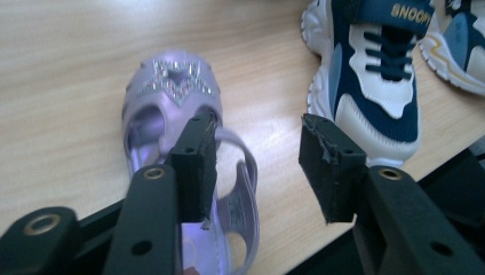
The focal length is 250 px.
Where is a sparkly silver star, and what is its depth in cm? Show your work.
Location: (175, 78)
Edges: (145, 83), (205, 83)
Size in pixels = 205 − 145 = 60 px
Real size ≈ 3.7 cm
Distance = focal length × real size ÷ size in pixels = 250 × 3.7 ÷ 60 = 15.4 cm
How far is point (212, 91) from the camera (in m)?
0.170
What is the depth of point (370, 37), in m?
0.199
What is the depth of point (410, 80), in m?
0.207
